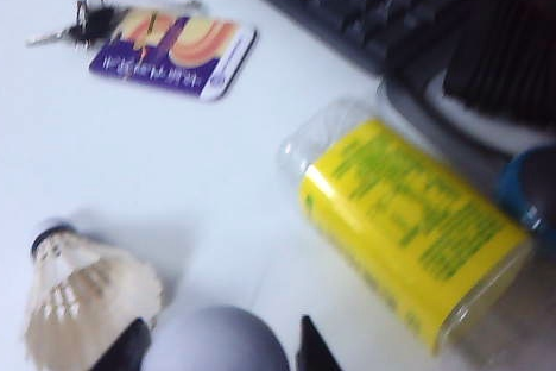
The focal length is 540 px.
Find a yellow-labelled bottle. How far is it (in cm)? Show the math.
Position in the image: (459, 272)
Endpoints: (410, 326), (509, 220)
Span in pixels = sqrt((509 - 410)**2 + (326 - 220)**2) = 145 px
Physical span ~ 5.7 cm
Distance from the camera = focal length * physical span / span in pixels = 540 * 5.7 / 145 = 21.2 cm
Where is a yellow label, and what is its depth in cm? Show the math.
Position in the image: (411, 225)
Endpoints: (321, 157), (473, 287)
Span in pixels = sqrt((473 - 321)**2 + (287 - 157)**2) = 200 px
Physical span ~ 8.1 cm
Distance from the camera = focal length * physical span / span in pixels = 540 * 8.1 / 200 = 21.9 cm
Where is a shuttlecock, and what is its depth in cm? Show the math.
Position in the image: (93, 288)
Endpoints: (30, 298), (159, 308)
Span in pixels = sqrt((159 - 30)**2 + (308 - 298)**2) = 129 px
Physical span ~ 6.2 cm
Distance from the camera = focal length * physical span / span in pixels = 540 * 6.2 / 129 = 26.0 cm
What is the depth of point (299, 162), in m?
0.25
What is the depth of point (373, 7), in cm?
33.7
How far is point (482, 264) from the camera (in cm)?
19.9
